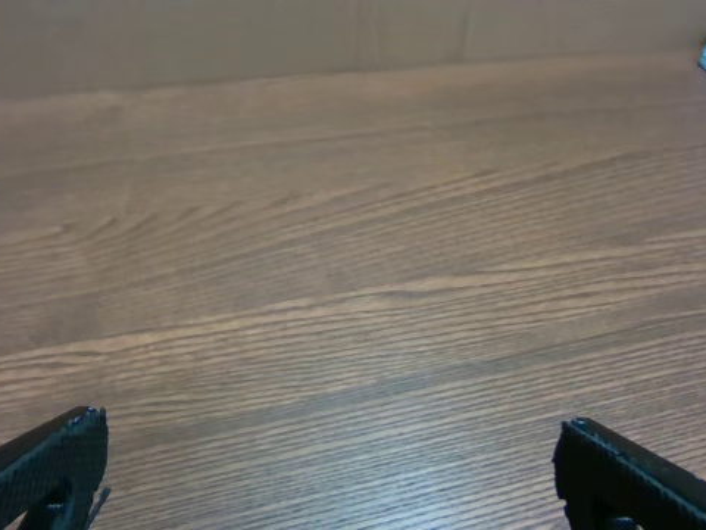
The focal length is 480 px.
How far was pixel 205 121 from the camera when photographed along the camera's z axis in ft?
1.602

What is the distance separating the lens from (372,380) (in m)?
0.272

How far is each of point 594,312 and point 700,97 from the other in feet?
1.457

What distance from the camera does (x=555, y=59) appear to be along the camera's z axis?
665 mm

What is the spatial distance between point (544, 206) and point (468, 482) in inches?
10.02

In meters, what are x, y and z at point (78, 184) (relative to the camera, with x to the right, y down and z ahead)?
(-0.233, -0.068, 0.396)

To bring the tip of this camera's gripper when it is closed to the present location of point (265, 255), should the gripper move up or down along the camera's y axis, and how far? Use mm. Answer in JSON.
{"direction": "up", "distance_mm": 41}

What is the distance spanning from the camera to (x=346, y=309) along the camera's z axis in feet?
1.017

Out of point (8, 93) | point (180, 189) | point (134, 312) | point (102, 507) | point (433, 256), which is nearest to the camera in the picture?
point (102, 507)

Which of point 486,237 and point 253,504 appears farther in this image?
point 486,237

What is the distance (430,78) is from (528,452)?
48.2 centimetres

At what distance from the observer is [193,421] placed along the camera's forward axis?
0.809 ft

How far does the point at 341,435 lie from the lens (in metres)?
0.247

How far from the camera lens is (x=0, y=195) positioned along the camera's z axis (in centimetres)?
38.2

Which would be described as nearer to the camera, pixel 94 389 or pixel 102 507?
pixel 102 507

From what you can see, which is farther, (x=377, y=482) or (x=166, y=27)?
(x=166, y=27)

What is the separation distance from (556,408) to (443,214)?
0.585 feet

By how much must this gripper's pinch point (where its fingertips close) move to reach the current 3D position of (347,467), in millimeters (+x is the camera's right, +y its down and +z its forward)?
(2, 65, 139)

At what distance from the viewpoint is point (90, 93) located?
0.526m

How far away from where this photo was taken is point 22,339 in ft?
0.911

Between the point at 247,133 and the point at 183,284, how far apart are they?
21.3cm

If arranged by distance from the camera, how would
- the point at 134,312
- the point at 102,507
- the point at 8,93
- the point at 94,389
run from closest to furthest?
the point at 102,507 < the point at 94,389 < the point at 134,312 < the point at 8,93

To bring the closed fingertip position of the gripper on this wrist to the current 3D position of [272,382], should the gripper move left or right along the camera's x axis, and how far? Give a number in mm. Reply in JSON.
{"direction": "left", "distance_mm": 41}

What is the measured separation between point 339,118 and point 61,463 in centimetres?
47.0

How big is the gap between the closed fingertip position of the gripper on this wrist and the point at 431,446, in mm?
167

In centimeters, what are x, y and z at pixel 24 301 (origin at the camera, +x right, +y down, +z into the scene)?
(-21.3, 2.3, 30.0)

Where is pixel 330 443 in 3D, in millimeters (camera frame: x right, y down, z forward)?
(-12, 91, 242)
